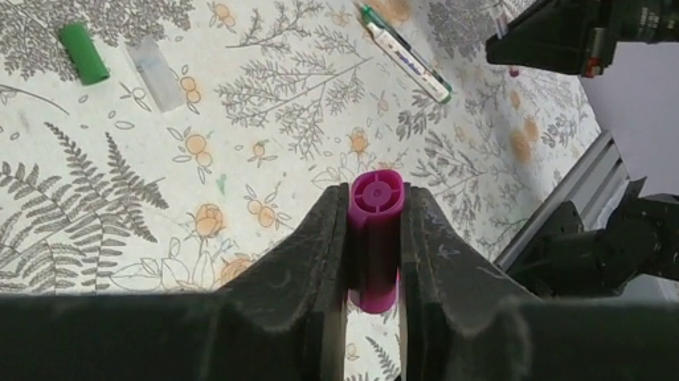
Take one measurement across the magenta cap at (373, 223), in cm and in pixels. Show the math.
True size ≈ 3.4 cm
Opposite edges: (367, 311), (378, 171)
Size in the image = sqrt((378 - 367)^2 + (311 - 171)^2) = 140 px
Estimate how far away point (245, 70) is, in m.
0.368
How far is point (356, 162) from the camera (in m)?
0.417
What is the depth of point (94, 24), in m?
0.303
